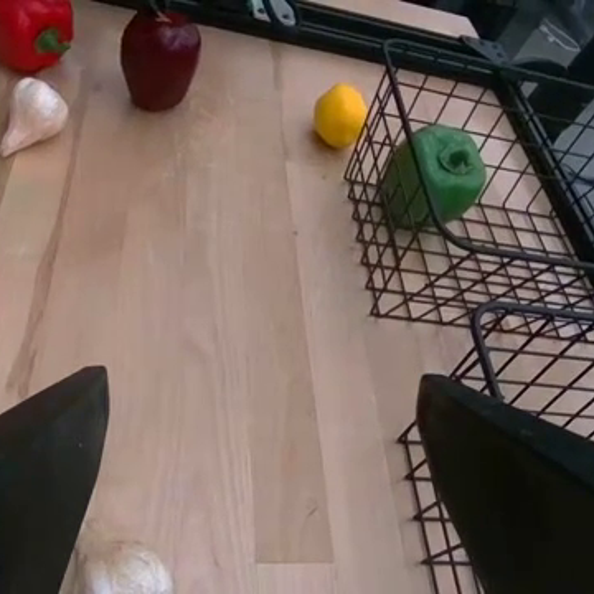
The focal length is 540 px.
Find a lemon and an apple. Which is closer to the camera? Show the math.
Lemon: at (339, 106), depth ≈ 50.6 cm
Apple: at (159, 38), depth ≈ 44.3 cm
Depths: 44.3 < 50.6
Answer: apple
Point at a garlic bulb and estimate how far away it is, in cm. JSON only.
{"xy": [38, 106], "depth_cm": 41.6}
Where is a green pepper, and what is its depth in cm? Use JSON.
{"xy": [444, 147], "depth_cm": 44.4}
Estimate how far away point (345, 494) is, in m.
0.335
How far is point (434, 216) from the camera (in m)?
0.319
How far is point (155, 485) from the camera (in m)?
0.311
